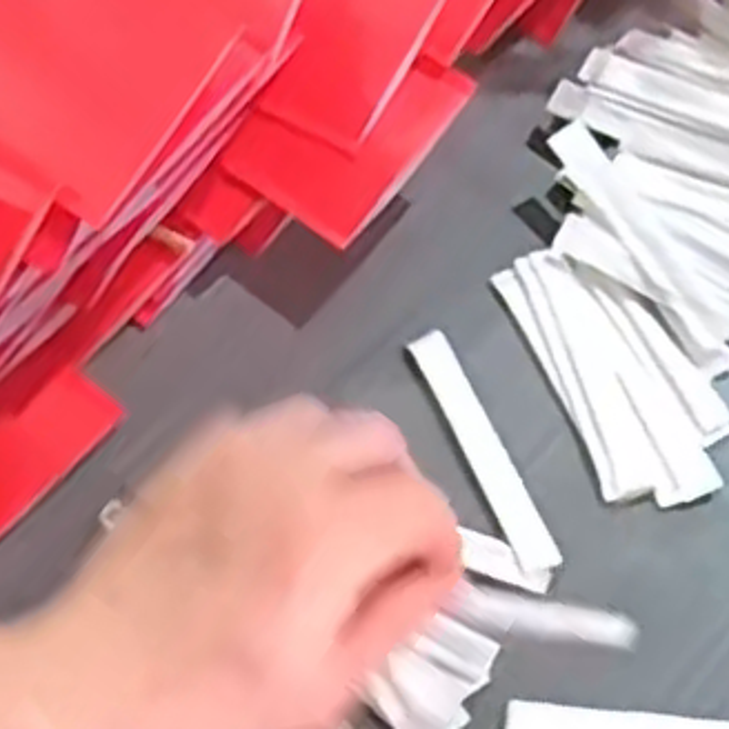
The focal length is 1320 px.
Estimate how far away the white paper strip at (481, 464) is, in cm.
43.0
